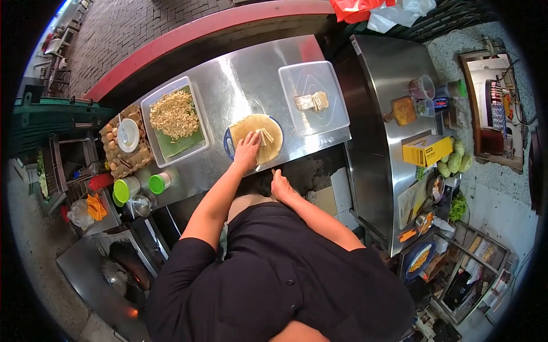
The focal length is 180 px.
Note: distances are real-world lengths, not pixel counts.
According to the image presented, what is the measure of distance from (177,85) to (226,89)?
0.255 metres

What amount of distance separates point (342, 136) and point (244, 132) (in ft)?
1.553

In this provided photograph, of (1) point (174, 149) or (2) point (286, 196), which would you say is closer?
(2) point (286, 196)

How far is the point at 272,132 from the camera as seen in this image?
29.93 inches

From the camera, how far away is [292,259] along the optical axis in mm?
286

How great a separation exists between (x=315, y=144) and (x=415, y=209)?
88.2 centimetres

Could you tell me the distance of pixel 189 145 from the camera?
2.430ft

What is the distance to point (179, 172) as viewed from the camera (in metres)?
0.775

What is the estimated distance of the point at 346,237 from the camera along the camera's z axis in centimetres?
41.0

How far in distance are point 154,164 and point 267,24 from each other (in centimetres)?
101.4

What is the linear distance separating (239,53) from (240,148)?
1.529 feet

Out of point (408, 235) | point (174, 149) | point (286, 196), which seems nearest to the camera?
point (286, 196)

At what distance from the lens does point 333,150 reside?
157.1 cm

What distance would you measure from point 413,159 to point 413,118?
264 millimetres

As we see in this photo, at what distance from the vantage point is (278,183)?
68.7 cm

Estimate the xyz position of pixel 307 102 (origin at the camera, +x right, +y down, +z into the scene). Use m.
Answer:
(0.141, -0.301, 0.723)

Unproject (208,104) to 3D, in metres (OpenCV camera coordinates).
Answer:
(-0.308, -0.300, 0.717)

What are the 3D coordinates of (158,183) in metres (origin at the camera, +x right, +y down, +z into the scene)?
(-0.522, 0.059, 0.654)

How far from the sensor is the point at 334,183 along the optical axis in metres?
1.681

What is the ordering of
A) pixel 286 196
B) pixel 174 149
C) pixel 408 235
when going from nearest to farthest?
pixel 286 196
pixel 174 149
pixel 408 235

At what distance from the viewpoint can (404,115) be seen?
2.521ft
